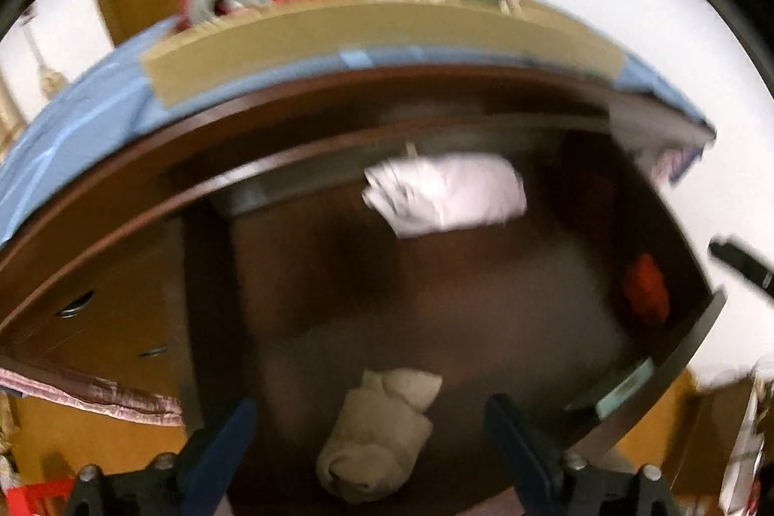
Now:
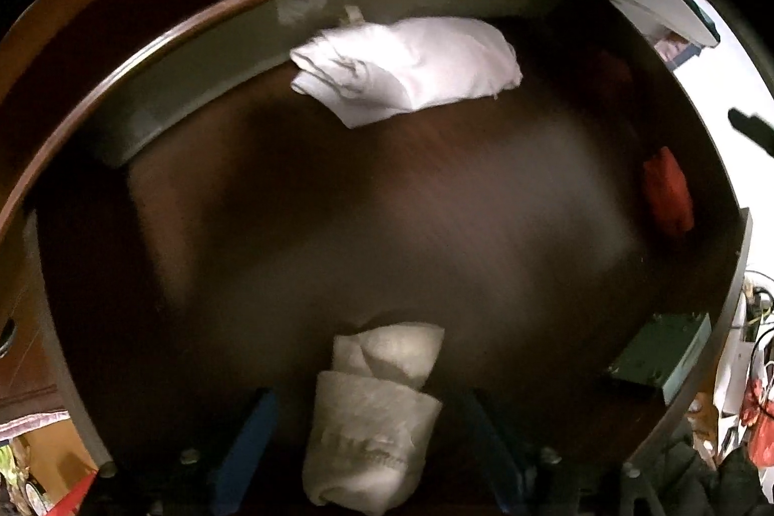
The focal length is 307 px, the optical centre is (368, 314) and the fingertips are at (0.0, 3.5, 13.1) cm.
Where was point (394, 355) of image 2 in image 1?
[402, 389]
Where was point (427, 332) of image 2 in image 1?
[430, 378]
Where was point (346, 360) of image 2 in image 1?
[369, 386]
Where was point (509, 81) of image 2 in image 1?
[515, 213]
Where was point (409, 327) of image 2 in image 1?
[417, 372]
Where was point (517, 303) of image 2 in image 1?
[503, 368]
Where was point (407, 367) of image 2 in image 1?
[410, 398]
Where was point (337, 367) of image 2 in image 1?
[361, 389]
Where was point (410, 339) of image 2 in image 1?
[416, 380]
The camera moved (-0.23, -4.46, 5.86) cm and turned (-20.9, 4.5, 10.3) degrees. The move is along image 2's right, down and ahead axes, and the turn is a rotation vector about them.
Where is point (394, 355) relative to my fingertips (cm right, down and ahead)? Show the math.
In image 1: (402, 389)
Lens distortion: small
Without the rotation = (402, 389) rotated by (20.9, -4.5, -10.3) degrees = (380, 271)
Shift in y = 271 - 355 = -84 px
Pixels from centre = 271 - 314 = -43 px
Depth = (focal length · move down - pixels from centre · move ahead) / shift = (307 · (-4.46) - (-43) · 5.86) / (-84) = (-1369.22 - (-251.98)) / (-84) = -1117.24 / (-84) = 13.3 cm
Right of the camera = (x - centre x) · depth / focal length = (394 - 368) · 13.3 / 307 = 1.1 cm
Down from the camera = (y - centre y) · depth / focal length = (355 - 314) · 13.3 / 307 = 1.8 cm
From the fingertips = (right, down, depth) - fingertips = (1.1, 1.8, 13.3) - (0.0, 3.5, 13.1) = (1.1, -1.7, 0.2) cm
Is that point where the fingertips would close? maybe
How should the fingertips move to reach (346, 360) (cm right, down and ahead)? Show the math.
In image 1: (369, 386)
Lens distortion: small
Without the rotation = (369, 386) rotated by (20.9, -4.5, -10.3) degrees = (348, 274)
Shift in y = 274 - 360 = -86 px
Pixels from centre = 274 - 314 = -40 px
Depth = (focal length · move down - pixels from centre · move ahead) / shift = (307 · (-4.46) - (-40) · 5.86) / (-86) = (-1369.22 - (-234.4)) / (-86) = -1134.82 / (-86) = 13.2 cm
Right of the camera = (x - centre x) · depth / focal length = (346 - 368) · 13.2 / 307 = -0.9 cm
Down from the camera = (y - centre y) · depth / focal length = (360 - 314) · 13.2 / 307 = 2.0 cm
From the fingertips = (right, down, depth) - fingertips = (-0.9, 2.0, 13.2) - (0.0, 3.5, 13.1) = (-0.9, -1.5, 0.1) cm
Is that point where the fingertips would close? maybe
